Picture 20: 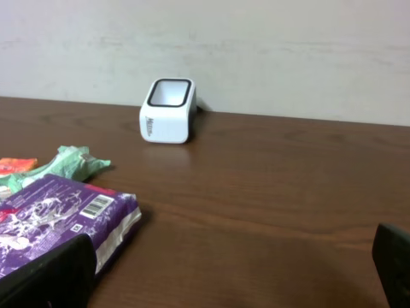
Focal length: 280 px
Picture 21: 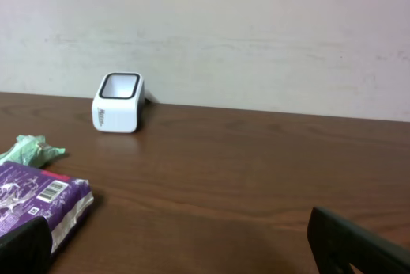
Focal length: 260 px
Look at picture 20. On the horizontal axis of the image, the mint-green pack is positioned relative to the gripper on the left.
